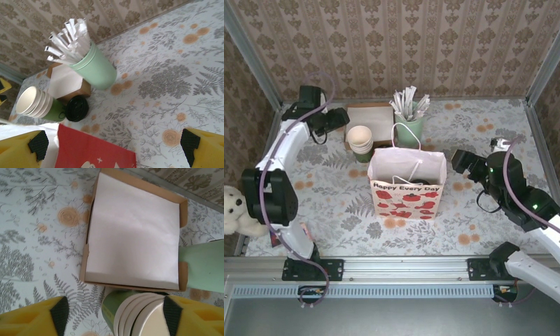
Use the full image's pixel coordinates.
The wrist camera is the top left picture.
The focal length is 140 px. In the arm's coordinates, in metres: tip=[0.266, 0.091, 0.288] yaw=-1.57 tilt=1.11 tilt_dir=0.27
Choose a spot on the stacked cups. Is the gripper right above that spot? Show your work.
Stacked cups: pixel (36, 103)
Spot straight below the gripper: (174, 162)
Offset right in the image ≈ -0.318 m
Offset up in the image ≈ 0.158 m
Image right, in the arm's axes = (cos(yaw), sin(yaw)) = (cos(-1.57), sin(-1.57)) = (0.001, -1.000)
Image up, in the arm's axes = (-sin(yaw), cos(yaw)) = (1.000, 0.001)
Move = offset right * image right + offset up * image up = -0.318 * (0.001, -1.000) + 0.158 * (1.000, 0.001) = (0.158, 0.318) m
New position = tip + move = (0.266, 0.091) + (0.158, 0.318) = (0.424, 0.409) m
Length of the move = sqrt(0.158^2 + 0.318^2) = 0.355 m
Lined up (within 0.02 m)? 0.355 >= 0.02, so no
